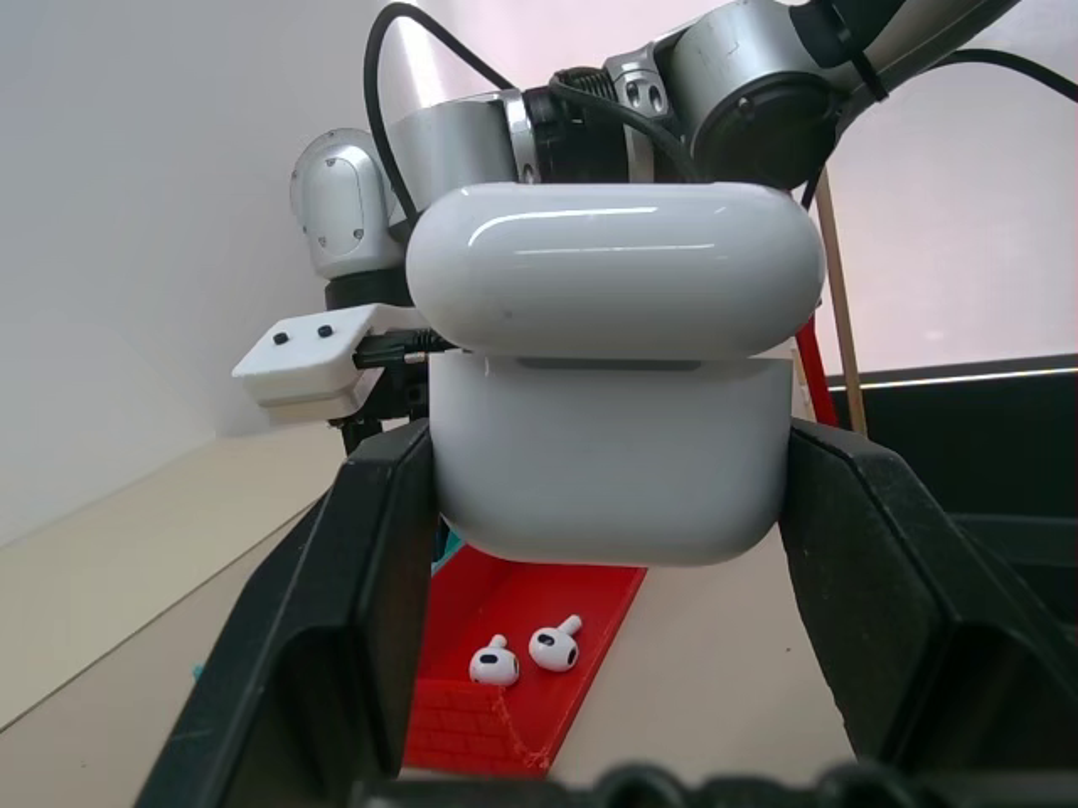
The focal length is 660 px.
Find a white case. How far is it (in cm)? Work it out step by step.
Location: (598, 335)
Edge pixels: (615, 187), (615, 563)
Size in pixels = 563 − 187 = 376 px
Real size ≈ 4.9 cm
Depth = focal length × real size ÷ size in pixels = 660 × 4.9 ÷ 376 = 8.6 cm
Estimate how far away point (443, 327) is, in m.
0.080
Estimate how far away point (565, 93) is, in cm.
26.6
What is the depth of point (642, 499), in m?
0.087
